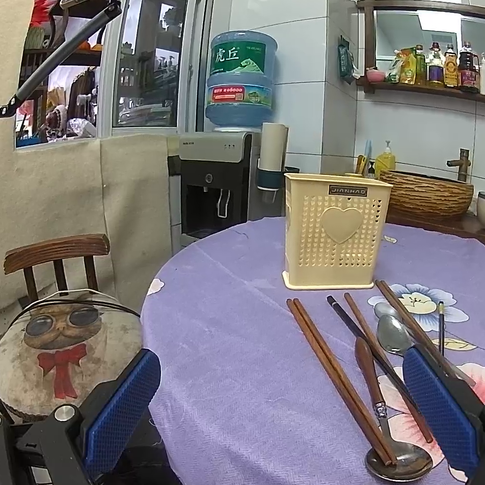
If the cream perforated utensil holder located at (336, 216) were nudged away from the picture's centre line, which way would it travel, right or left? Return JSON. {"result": "right"}
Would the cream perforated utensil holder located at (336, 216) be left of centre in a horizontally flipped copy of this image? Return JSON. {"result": "yes"}
